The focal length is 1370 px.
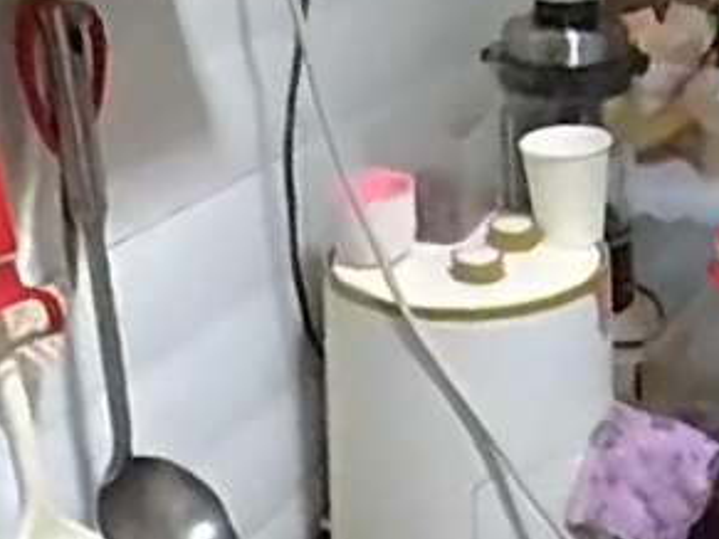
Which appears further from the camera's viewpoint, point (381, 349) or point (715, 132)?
point (715, 132)

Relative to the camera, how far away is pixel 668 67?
2090 mm

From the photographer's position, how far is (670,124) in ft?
5.572

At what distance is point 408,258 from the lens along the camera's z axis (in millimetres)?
1113

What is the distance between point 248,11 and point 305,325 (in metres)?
0.284

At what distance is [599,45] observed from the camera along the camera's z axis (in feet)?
4.465

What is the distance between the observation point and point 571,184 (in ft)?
3.628

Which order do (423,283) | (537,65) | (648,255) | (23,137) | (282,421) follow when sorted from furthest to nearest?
(648,255) → (537,65) → (282,421) → (423,283) → (23,137)

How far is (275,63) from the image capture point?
110.4cm

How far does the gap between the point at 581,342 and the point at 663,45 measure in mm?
1128

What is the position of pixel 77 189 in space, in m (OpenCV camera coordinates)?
(-0.163, -0.047, 0.826)

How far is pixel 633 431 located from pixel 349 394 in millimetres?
238

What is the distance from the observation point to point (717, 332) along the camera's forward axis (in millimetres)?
1254

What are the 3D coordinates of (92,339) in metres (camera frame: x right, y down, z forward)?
(-0.162, 0.043, 0.863)

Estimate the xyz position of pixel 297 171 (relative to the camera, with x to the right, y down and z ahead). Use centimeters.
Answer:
(-5.3, -8.4, 119.9)

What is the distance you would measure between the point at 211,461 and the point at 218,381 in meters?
0.074

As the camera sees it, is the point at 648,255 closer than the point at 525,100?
No

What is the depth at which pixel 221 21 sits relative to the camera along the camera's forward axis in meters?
1.038

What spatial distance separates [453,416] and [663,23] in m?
1.202

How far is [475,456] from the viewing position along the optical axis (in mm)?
1081

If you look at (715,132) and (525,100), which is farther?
(715,132)

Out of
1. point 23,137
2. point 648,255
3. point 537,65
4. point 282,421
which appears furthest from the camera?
point 648,255

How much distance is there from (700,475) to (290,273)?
38.7cm
